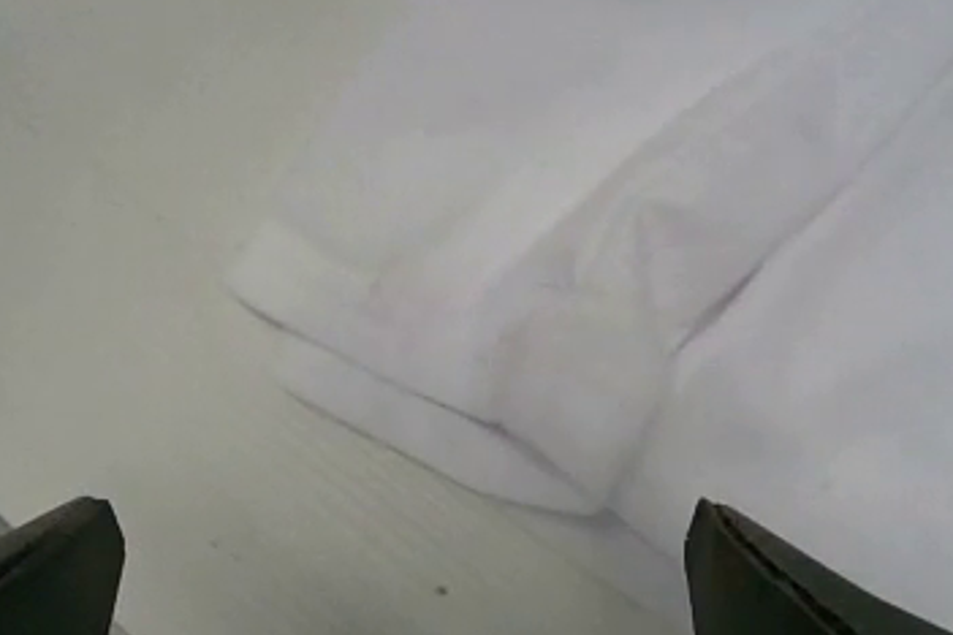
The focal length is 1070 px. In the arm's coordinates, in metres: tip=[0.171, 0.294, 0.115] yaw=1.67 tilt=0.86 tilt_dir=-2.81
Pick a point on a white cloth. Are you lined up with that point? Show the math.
White cloth: pixel (913, 248)
Where the gripper would land, going straight down: (535, 458)
Gap right in the picture ≈ 0.081 m
Gap up in the picture ≈ 0.047 m
Picture right, in the arm's axes = (cos(yaw), sin(yaw)) = (cos(1.67), sin(1.67)) = (-0.099, 0.995)
Picture up, in the arm's axes = (-sin(yaw), cos(yaw)) = (-0.995, -0.099)
Move = gap right × picture right + gap up × picture up = 0.081 × (-0.099, 0.995) + 0.047 × (-0.995, -0.099) = (-0.055, 0.076) m
Target = tip + move = (0.171, 0.294) + (-0.055, 0.076) = (0.116, 0.370) m
Distance to move = √((-0.055)² + 0.076²) = 0.094 m
Lined up (within 0.02 m)? 0.094 ≥ 0.02, so no
